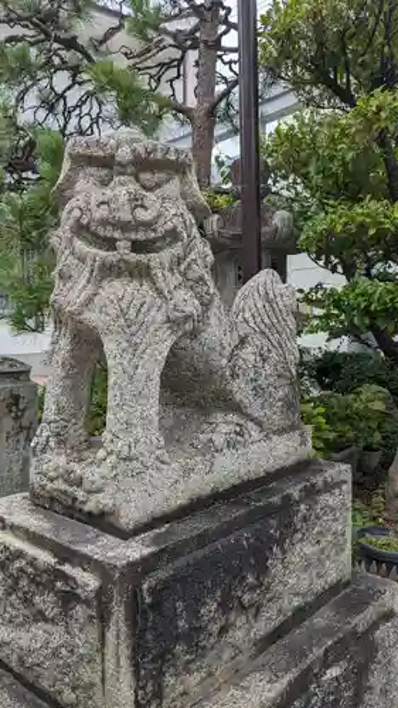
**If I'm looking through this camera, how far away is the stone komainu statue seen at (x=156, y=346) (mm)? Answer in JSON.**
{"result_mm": 1558}

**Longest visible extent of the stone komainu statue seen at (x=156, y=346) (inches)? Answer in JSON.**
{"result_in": 29.5}

